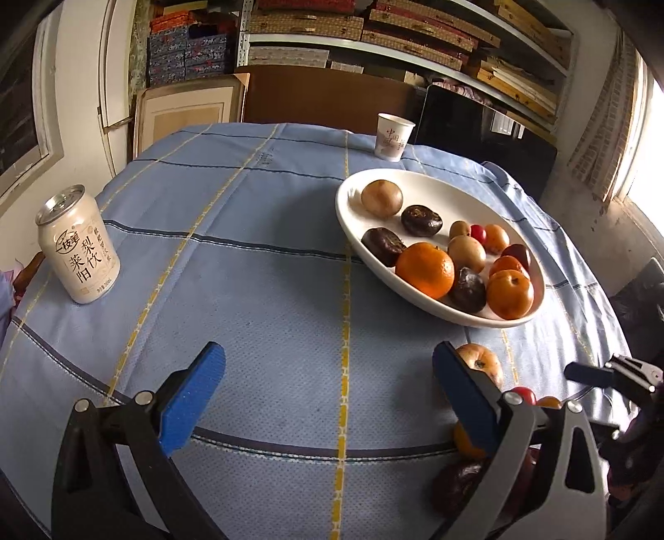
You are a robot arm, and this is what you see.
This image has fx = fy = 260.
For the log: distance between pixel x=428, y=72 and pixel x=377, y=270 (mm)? The segment joining pixel x=428, y=72 and pixel x=377, y=270 has a length of 1411 mm.
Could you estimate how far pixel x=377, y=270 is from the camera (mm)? The estimated depth of pixel x=377, y=270 from the camera is 182 mm.
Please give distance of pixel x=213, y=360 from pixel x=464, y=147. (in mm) As the crow flies, pixel x=213, y=360 to pixel x=464, y=147 is 1403 mm.
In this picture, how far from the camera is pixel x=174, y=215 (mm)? The distance from the camera to pixel x=174, y=215 comes out to 245 mm.
